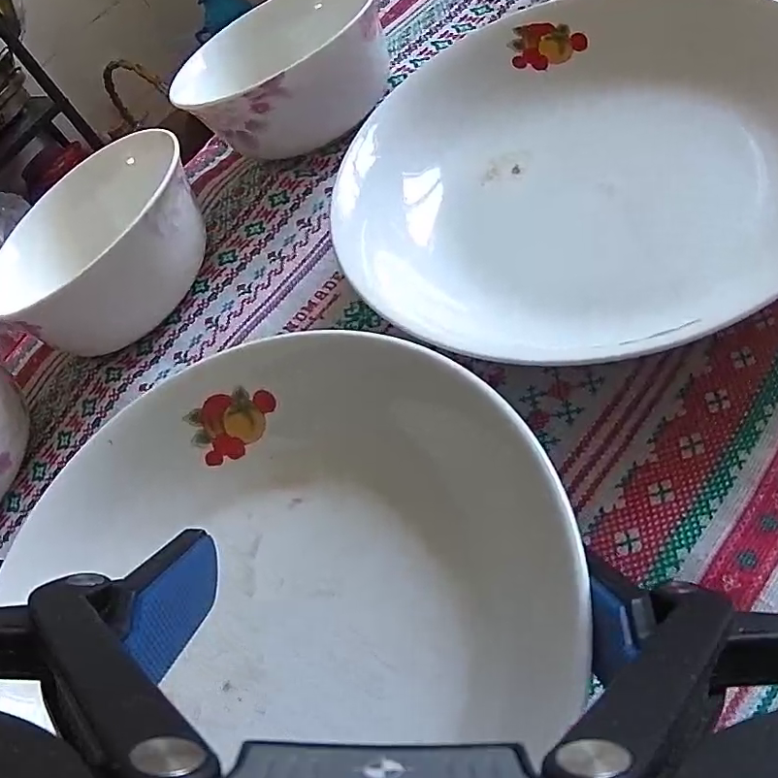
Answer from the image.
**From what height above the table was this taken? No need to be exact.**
About 160 mm.

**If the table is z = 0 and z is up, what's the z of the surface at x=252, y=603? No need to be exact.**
About 17 mm.

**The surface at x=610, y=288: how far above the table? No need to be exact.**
About 0 mm.

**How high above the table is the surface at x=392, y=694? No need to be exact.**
About 18 mm.

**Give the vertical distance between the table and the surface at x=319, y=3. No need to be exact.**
About 47 mm.

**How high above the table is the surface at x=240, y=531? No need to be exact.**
About 19 mm.

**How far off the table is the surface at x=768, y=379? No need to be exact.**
About 0 mm.

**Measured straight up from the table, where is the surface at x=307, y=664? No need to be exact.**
About 17 mm.

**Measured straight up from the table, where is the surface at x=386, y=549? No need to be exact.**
About 19 mm.

